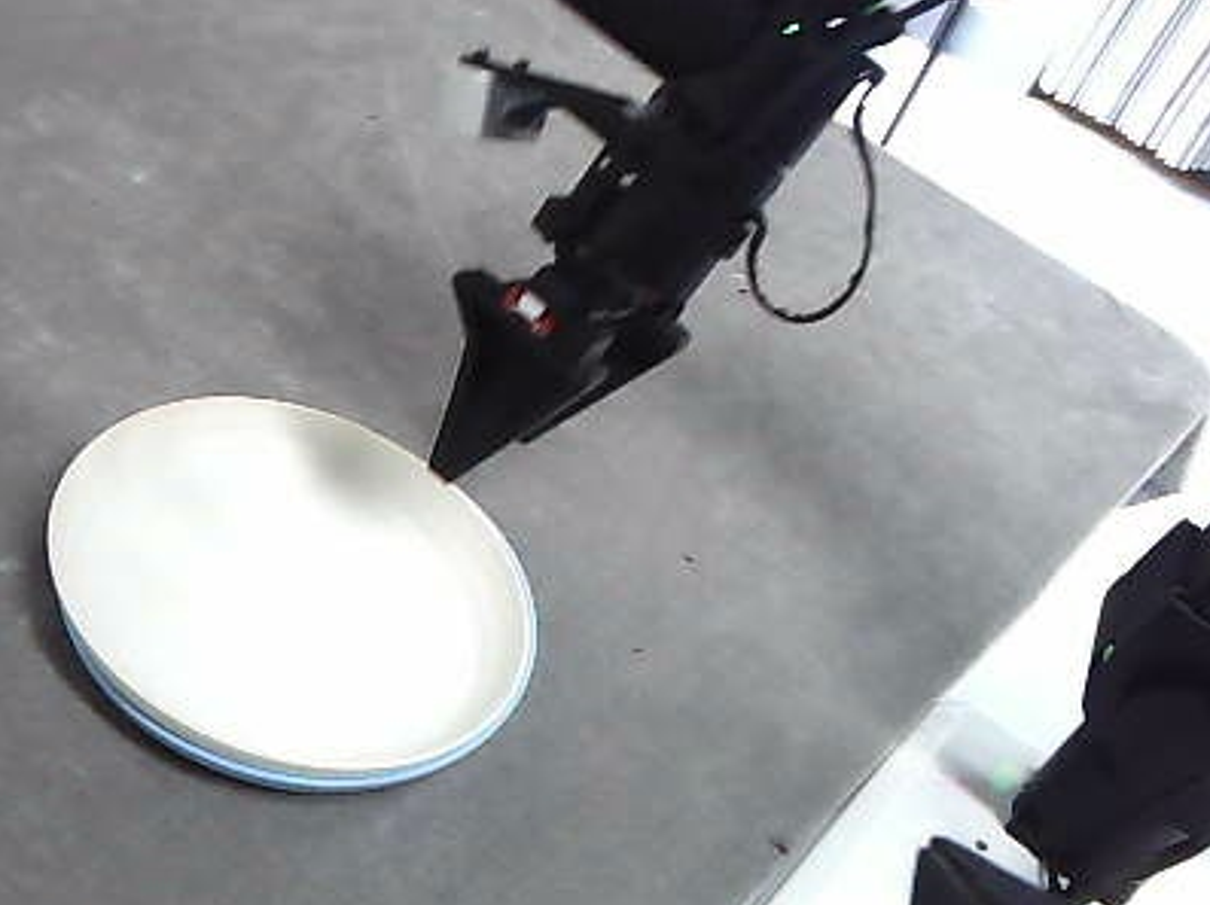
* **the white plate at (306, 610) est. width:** 7.9 inches
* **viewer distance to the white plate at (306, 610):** 22.8 inches
